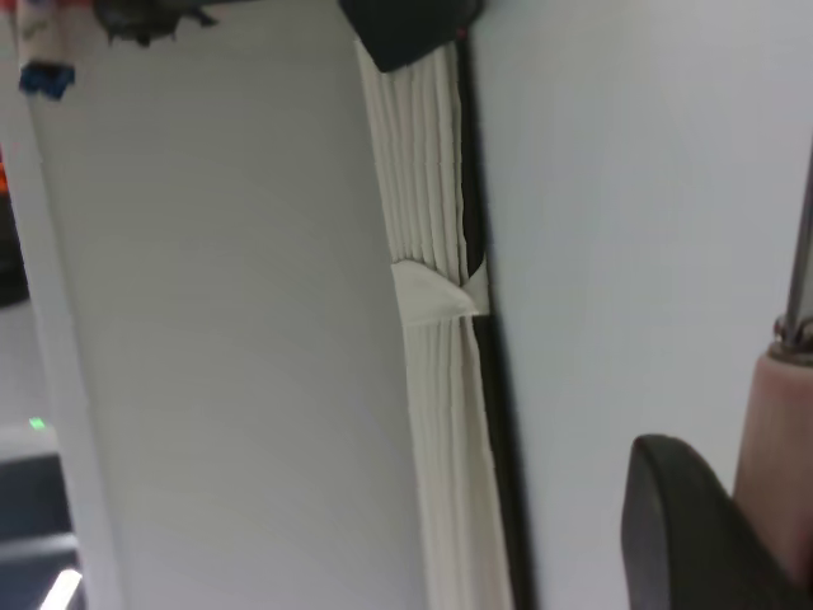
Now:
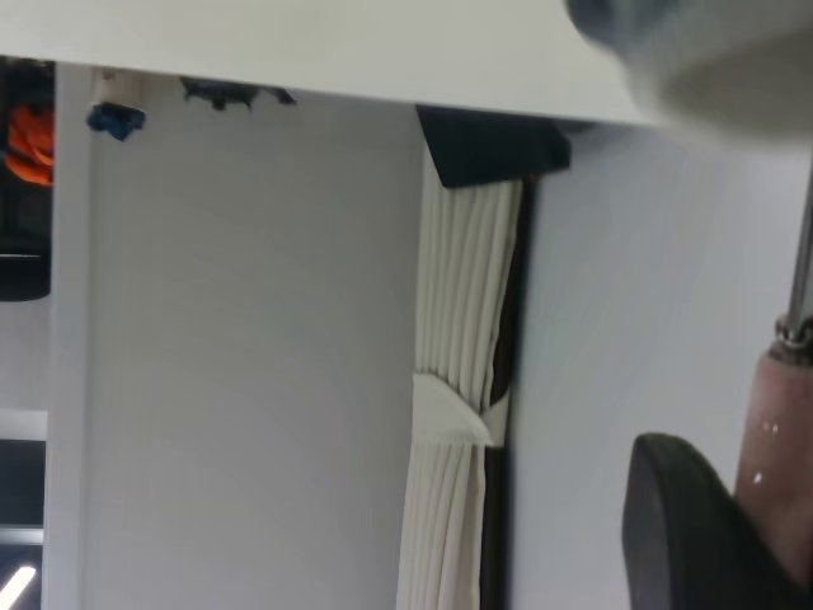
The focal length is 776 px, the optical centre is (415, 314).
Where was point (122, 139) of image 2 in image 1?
[58, 98]
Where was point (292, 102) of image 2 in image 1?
[215, 22]
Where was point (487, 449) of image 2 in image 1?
[474, 318]
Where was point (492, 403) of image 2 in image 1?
[470, 273]
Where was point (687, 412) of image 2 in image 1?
[642, 201]
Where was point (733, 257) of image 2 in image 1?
[655, 34]
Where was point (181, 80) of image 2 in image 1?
[99, 21]
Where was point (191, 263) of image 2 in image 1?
[152, 205]
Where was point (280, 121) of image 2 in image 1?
[207, 45]
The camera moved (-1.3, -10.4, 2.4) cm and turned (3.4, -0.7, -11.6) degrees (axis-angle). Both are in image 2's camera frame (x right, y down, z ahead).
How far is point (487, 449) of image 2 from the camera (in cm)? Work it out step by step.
In image 1: (474, 318)
Lens distortion: small
Corrected for the turn = (474, 318) rotated by (-3.4, 0.7, 11.6) degrees = (477, 377)
Parallax in y = 377 - 449 = -72 px
Pixels from centre = 377 - 314 = 63 px
Depth = (focal length * move down - pixels from centre * move ahead) / parallax = (776 * (-10.4) - 63 * 2.4) / (-72) = (-8070.4 - 151.2) / (-72) = -8221.6 / (-72) = 114.2 cm
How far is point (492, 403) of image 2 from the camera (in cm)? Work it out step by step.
In image 1: (470, 273)
Lens distortion: small
Corrected for the turn = (470, 273) rotated by (-3.4, 0.7, 11.6) degrees = (482, 332)
Parallax in y = 332 - 403 = -71 px
Pixels from centre = 332 - 314 = 18 px
Depth = (focal length * move down - pixels from centre * move ahead) / parallax = (776 * (-10.4) - 18 * 2.4) / (-71) = (-8070.4 - 43.2) / (-71) = -8113.6 / (-71) = 114.3 cm
